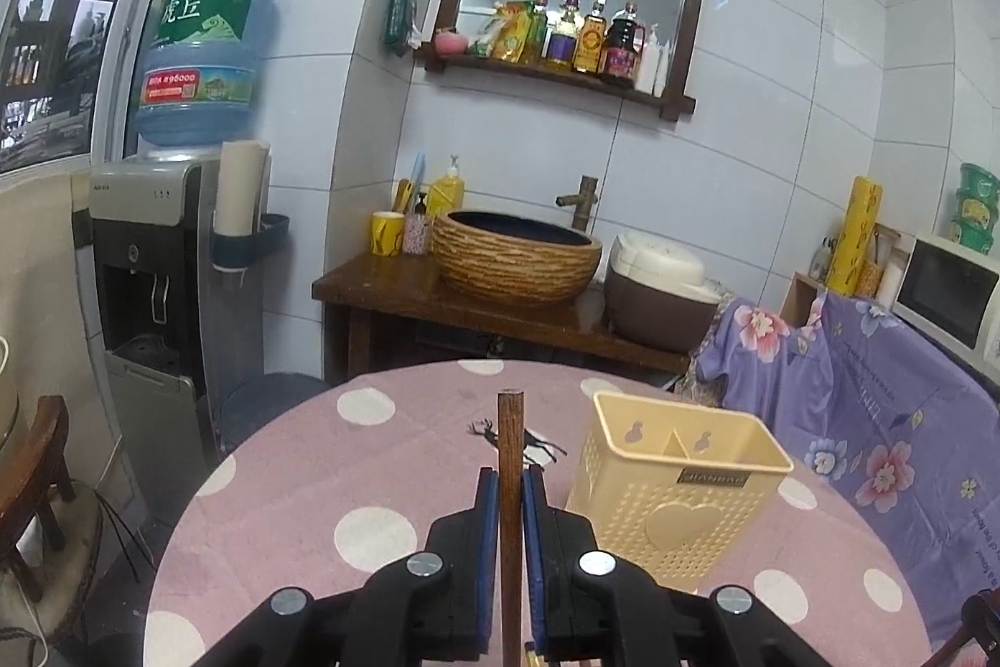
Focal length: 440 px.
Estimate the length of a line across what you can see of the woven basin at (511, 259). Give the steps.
Real size ≈ 34.5 cm
Edges: (432, 242), (592, 276)
Apparent size = sqrt((592 - 432)^2 + (276 - 242)^2) = 164 px
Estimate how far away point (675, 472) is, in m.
0.247
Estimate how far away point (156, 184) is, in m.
0.518
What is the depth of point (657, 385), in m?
0.898
